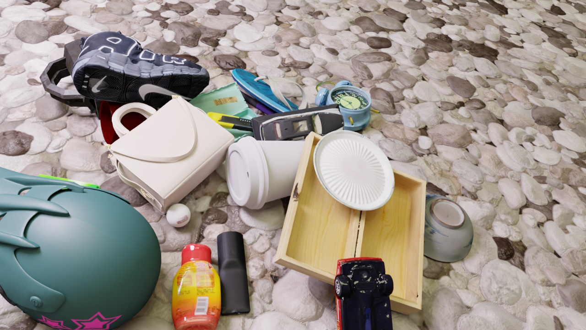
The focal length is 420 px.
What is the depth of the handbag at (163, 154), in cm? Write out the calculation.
Opposite edges: (119, 107), (203, 180)
Actual span ≈ 20.2 cm
Apparent span = √((203 − 119)² + (180 − 107)²) = 111 px
Distance from the camera = focal length × actual span / apparent span = 420 × 20.2 / 111 = 76.4 cm
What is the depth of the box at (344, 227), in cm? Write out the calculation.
Opposite edges: (288, 202), (423, 257)
Actual span ≈ 25.0 cm
Apparent span = √((423 − 288)² + (257 − 202)²) = 146 px
Distance from the camera = focal length × actual span / apparent span = 420 × 25.0 / 146 = 71.9 cm
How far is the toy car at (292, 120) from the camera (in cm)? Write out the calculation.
Opposite edges: (253, 132), (342, 117)
Actual span ≈ 18.4 cm
Apparent span = √((342 − 253)² + (132 − 117)²) = 90 px
Distance from the camera = focal length × actual span / apparent span = 420 × 18.4 / 90 = 85.9 cm
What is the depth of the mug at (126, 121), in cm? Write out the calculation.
Opposite edges: (99, 119), (146, 119)
Actual span ≈ 9.2 cm
Apparent span = 146 − 99 = 47 px
Distance from the camera = focal length × actual span / apparent span = 420 × 9.2 / 47 = 82.2 cm
